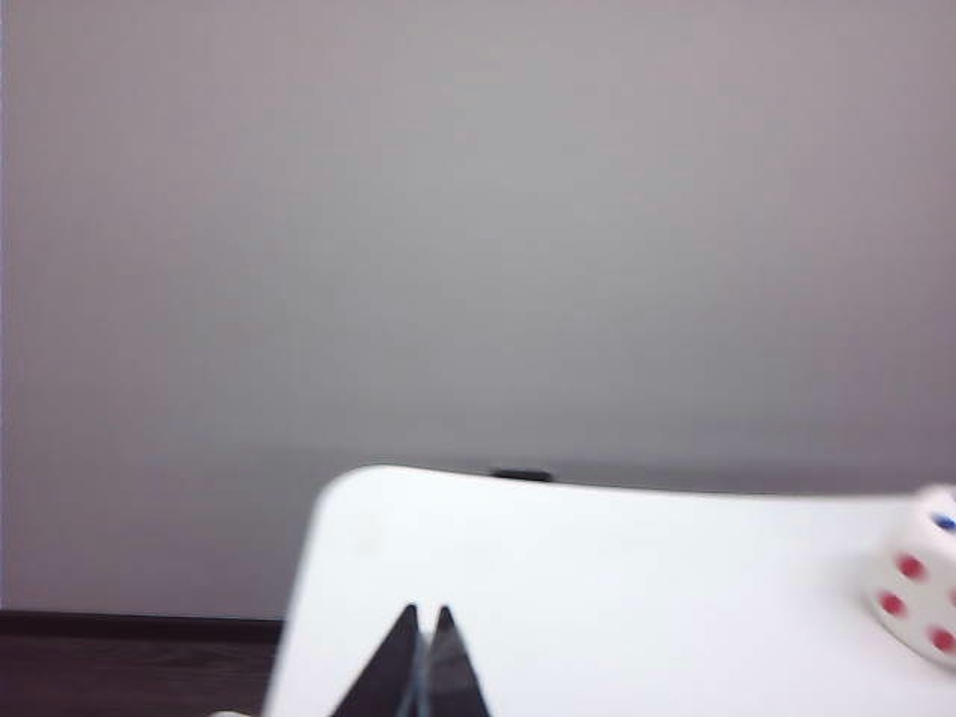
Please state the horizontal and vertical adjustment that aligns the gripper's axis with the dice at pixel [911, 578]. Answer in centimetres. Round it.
right 27 cm, down 24 cm
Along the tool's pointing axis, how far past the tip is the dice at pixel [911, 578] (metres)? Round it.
around 0.24 m
